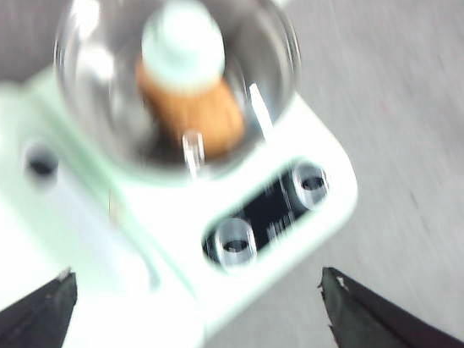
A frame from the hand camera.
Query: How do I get my jaws over to the lid near 177,74? Need all three directions. I need it in inches. Digits only. Count left and up and forward as positive.
Result: [0.5, 2.2, 4.9]
